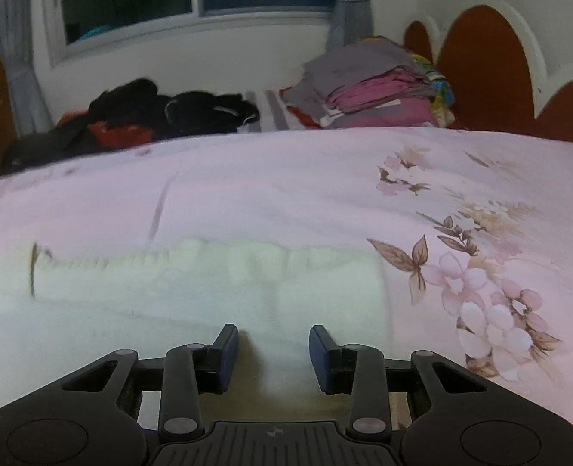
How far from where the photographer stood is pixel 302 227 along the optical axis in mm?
258

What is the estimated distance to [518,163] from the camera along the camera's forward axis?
1.238 feet

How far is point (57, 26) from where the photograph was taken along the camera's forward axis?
1.261 metres

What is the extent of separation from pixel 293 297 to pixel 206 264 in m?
0.067

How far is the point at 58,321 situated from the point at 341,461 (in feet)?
0.704

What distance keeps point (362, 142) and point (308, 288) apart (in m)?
0.245

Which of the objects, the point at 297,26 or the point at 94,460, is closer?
the point at 94,460

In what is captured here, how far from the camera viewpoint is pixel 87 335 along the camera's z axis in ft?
0.555

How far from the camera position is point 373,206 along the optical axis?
0.286 m

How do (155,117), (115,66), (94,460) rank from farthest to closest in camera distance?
(115,66) > (155,117) > (94,460)

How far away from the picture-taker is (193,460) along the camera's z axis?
4.4 centimetres

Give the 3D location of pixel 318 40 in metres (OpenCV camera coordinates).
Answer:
(0.197, -1.132, 1.641)

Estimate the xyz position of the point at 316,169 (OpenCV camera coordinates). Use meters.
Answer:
(0.031, -0.066, 0.331)

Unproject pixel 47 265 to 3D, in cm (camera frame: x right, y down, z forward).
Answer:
(-20.6, 2.4, 22.0)

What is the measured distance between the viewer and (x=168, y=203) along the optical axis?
11.15 inches

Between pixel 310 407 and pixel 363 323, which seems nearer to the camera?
pixel 310 407

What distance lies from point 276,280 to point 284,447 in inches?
6.29

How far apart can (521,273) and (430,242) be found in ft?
0.291

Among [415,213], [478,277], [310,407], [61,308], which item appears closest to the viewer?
[310,407]

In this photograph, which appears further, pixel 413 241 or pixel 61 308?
pixel 413 241

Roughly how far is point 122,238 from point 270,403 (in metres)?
0.193

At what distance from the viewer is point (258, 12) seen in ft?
5.025

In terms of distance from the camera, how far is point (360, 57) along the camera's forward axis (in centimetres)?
130.7
